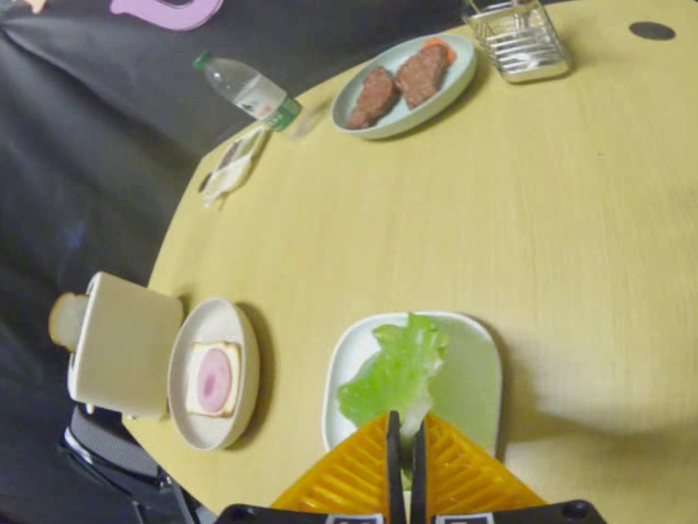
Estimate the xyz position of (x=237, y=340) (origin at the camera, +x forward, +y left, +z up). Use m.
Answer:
(0.395, 0.131, -0.100)

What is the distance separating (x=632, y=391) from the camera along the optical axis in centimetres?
14.9

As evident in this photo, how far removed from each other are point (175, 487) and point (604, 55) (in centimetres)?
111.5

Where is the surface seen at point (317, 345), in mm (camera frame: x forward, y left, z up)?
(326, 31, -88)

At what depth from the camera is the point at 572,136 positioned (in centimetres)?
24.9

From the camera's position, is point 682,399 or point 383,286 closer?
point 682,399

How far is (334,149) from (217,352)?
32.5 cm

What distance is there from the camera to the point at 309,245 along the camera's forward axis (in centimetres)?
39.9

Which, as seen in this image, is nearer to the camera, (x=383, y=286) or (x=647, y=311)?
(x=647, y=311)

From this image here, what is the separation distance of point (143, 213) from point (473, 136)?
37.80 inches

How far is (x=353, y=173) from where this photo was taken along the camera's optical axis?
40.8cm

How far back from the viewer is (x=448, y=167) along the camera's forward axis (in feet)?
1.05

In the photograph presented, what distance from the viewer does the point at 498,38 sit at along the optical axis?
0.27 metres

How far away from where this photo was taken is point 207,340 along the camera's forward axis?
43.9cm

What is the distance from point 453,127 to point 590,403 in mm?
315

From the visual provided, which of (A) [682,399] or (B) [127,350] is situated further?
(B) [127,350]

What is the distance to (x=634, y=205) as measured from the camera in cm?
19.4

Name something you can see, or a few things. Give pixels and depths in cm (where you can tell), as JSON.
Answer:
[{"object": "desk", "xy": [602, 221], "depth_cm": 20.6}, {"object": "lettuce", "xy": [395, 373]}]
